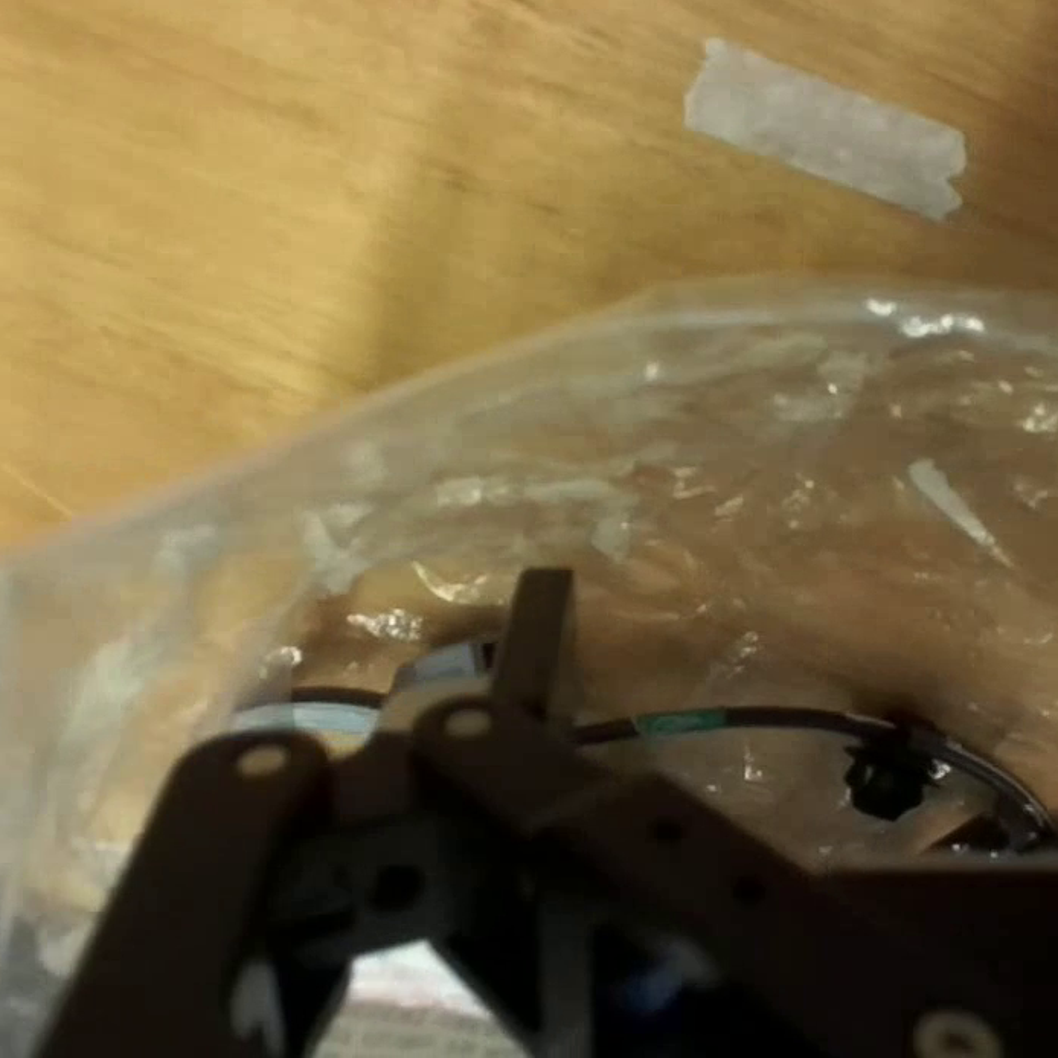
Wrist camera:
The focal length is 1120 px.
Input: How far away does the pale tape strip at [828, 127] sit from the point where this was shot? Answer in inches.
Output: 6.3 in
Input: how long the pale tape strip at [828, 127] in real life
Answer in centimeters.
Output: 4.1 cm
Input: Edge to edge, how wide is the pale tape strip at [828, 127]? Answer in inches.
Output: 0.5 in
